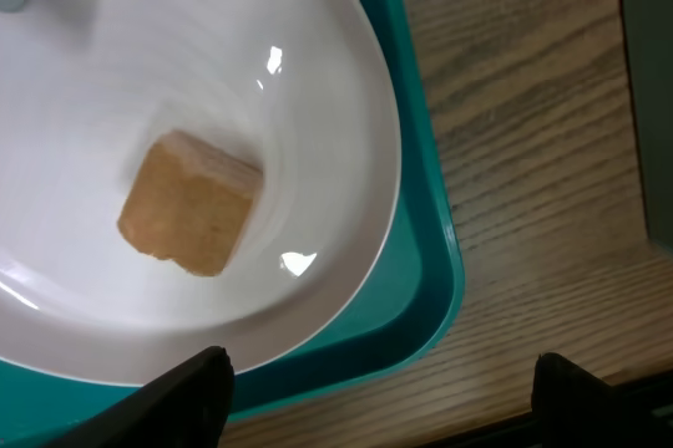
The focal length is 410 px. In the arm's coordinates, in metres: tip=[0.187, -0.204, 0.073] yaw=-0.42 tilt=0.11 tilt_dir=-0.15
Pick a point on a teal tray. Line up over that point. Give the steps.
Teal tray: at (391, 324)
Going straight down, the gripper lands at: (364, 241)
Gap right in the image ≈ 0.013 m
Gap up in the image ≈ -0.050 m
Image right, in the arm's axes = (cos(yaw), sin(yaw)) = (cos(-0.42), sin(-0.42)) = (0.913, -0.408)
Image up, in the arm's axes = (-sin(yaw), cos(yaw)) = (0.408, 0.913)
Move = gap right * image right + gap up * image up = 0.013 * (0.913, -0.408) + (-0.050) * (0.408, 0.913) = (-0.009, -0.051) m
Goal = tip + move = (0.187, -0.204) + (-0.009, -0.051) = (0.178, -0.255) m
Length of the move = sqrt((-0.009)^2 + (-0.051)^2) = 0.052 m
Already lined up (within 0.02 m)? 0.052 >= 0.02, so no
